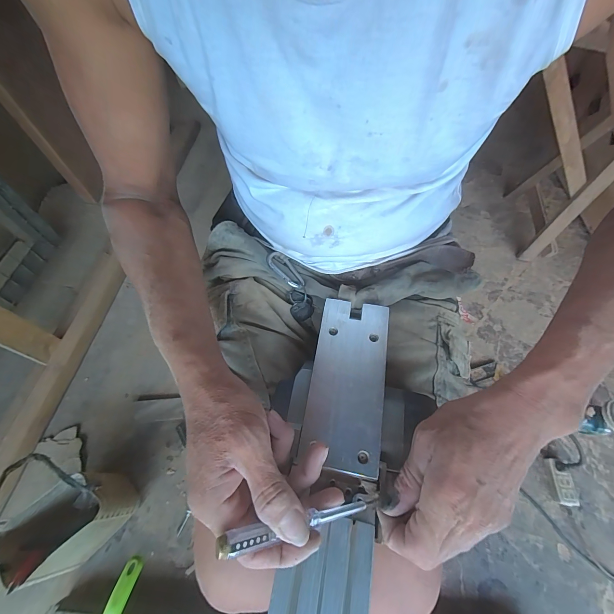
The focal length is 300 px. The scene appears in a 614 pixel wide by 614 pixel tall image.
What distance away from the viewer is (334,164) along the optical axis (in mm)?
277

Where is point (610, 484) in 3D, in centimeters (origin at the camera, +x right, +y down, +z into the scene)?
(77.4, 45.2, 75.4)

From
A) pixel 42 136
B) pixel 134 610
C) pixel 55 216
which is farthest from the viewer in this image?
pixel 55 216

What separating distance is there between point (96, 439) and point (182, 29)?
874mm

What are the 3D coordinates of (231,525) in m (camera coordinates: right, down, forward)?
(-0.052, 0.149, 0.202)

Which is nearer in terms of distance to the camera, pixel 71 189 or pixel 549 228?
pixel 549 228

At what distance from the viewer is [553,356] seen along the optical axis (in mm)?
245

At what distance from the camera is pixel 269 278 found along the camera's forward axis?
1.291ft

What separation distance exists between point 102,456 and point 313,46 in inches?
35.58

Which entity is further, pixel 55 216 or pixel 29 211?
pixel 55 216

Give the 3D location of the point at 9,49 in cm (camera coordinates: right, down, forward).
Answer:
(-88.8, -77.0, 88.5)

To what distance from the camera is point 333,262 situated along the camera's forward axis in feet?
1.248

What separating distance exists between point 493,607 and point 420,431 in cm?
71.1

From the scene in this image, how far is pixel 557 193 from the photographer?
132.9 centimetres

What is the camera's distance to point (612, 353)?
0.237m

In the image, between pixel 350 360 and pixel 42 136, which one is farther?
pixel 42 136

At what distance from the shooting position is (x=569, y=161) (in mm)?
850

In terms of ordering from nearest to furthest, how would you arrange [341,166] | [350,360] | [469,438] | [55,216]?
[469,438] → [341,166] → [350,360] → [55,216]

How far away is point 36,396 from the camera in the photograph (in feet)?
2.451

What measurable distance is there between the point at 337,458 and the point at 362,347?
0.114 metres

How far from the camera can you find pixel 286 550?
20.5 cm

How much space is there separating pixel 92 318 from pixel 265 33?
0.958 metres

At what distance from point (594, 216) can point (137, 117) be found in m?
1.566
